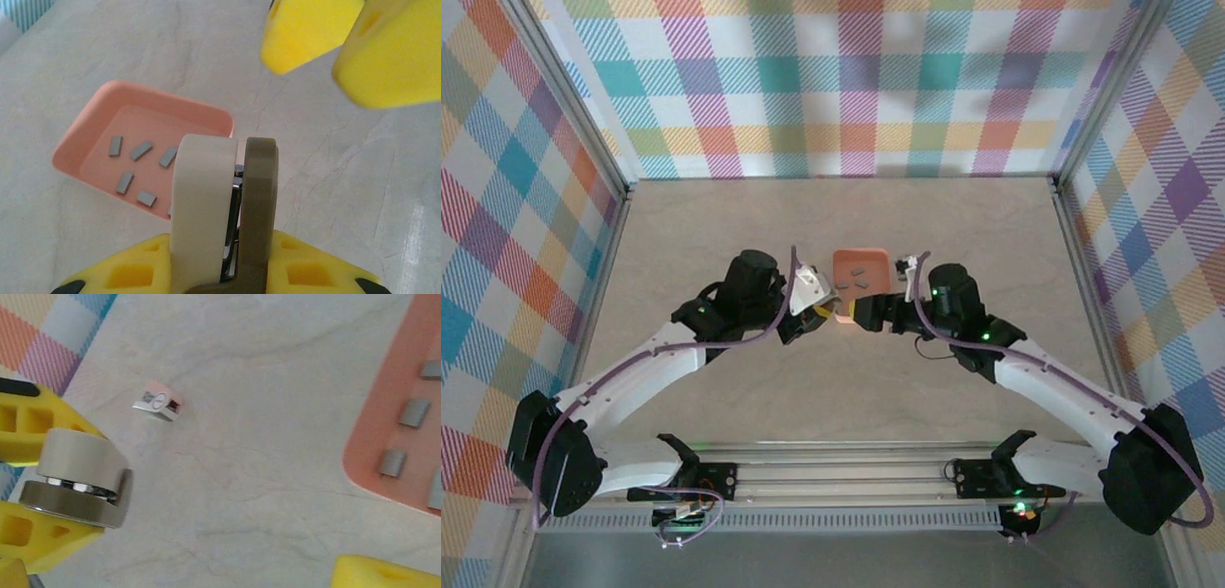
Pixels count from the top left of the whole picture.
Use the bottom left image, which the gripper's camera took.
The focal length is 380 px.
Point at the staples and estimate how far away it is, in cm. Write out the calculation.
Location: (416, 412)
Opposite edges: (408, 426), (421, 399)
Span in pixels = √((421 - 408)² + (426 - 399)²) = 30 px
Physical span ≈ 2.1 cm
Distance = focal length × physical span / span in pixels = 380 × 2.1 / 30 = 26.6 cm
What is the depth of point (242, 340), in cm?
41.5
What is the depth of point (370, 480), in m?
0.260
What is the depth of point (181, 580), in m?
0.343
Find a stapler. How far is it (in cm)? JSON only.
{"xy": [75, 481], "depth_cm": 11.9}
